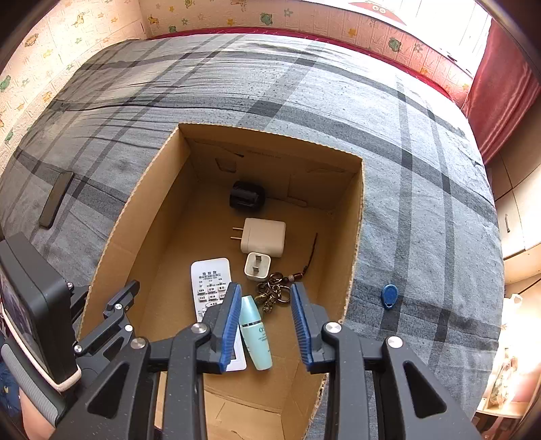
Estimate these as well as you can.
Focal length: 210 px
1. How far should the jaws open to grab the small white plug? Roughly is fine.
approx. 3cm
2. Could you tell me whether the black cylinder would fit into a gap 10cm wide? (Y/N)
Y
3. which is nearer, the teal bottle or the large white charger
the teal bottle
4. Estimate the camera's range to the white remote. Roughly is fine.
approx. 22cm
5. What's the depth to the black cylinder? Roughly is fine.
approx. 26cm
